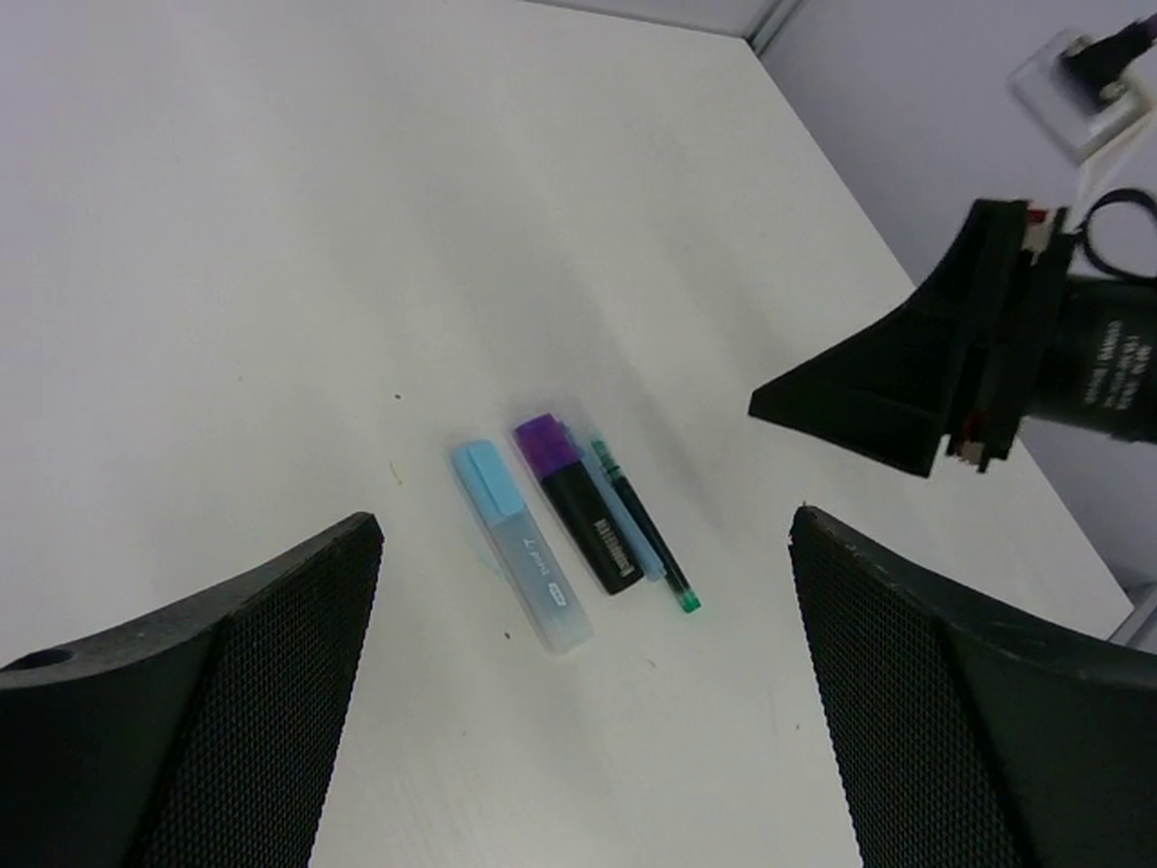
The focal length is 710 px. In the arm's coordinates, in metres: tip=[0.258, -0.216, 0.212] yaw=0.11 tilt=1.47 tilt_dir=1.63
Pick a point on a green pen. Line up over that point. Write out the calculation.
Green pen: at (620, 483)
Where the gripper would land: (374, 716)
Gap right in the picture ~ 0.116 m
Gap up in the picture ~ 0.137 m
Picture right, in the arm's axes = (cos(yaw), sin(yaw)) = (cos(0.11), sin(0.11)) = (0.994, 0.110)
Picture up, in the arm's axes = (-sin(yaw), cos(yaw)) = (-0.110, 0.994)
Move = gap right * picture right + gap up * picture up = 0.116 * (0.994, 0.110) + 0.137 * (-0.110, 0.994) = (0.100, 0.149) m
New position = tip + move = (0.258, -0.216) + (0.100, 0.149) = (0.358, -0.067) m
Distance to move = sqrt(0.100**2 + 0.149**2) = 0.179 m
Lined up already (within 0.02 m)? 0.179 >= 0.02, so no
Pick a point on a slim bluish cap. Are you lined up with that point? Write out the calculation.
Slim bluish cap: at (489, 480)
Where the gripper would land: (374, 716)
Gap right in the picture ~ 0.035 m
Gap up in the picture ~ 0.115 m
Picture right, in the arm's axes = (cos(yaw), sin(yaw)) = (cos(0.11), sin(0.11)) = (0.994, 0.110)
Picture up, in the arm's axes = (-sin(yaw), cos(yaw)) = (-0.110, 0.994)
Move = gap right * picture right + gap up * picture up = 0.035 * (0.994, 0.110) + 0.115 * (-0.110, 0.994) = (0.022, 0.118) m
New position = tip + move = (0.258, -0.216) + (0.022, 0.118) = (0.280, -0.098) m
Distance to move = sqrt(0.022**2 + 0.118**2) = 0.120 m
Lined up (within 0.02 m)? 0.120 >= 0.02, so no
